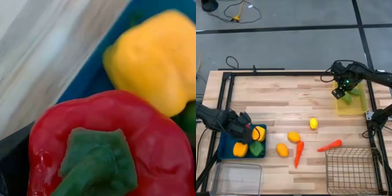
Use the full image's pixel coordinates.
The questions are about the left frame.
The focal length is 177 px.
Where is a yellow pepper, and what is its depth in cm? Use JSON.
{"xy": [162, 60], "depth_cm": 12.4}
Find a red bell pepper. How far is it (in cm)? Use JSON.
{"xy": [110, 142], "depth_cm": 7.0}
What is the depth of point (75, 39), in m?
0.20
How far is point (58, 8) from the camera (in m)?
0.19
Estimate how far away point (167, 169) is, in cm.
6.7
